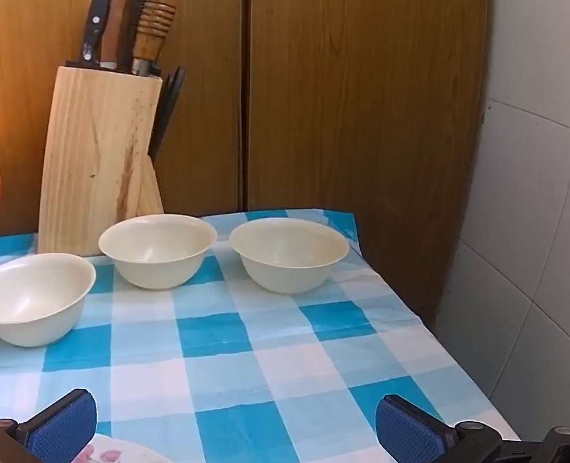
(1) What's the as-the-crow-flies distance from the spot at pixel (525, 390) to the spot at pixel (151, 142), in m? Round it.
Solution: 0.62 m
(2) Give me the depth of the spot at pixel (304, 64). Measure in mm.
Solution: 530 mm
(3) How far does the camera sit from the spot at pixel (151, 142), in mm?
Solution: 458 mm
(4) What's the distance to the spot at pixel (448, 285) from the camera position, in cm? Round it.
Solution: 76 cm
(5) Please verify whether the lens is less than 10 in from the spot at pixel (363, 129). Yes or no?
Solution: no
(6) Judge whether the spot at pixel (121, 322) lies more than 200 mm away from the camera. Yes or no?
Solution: yes
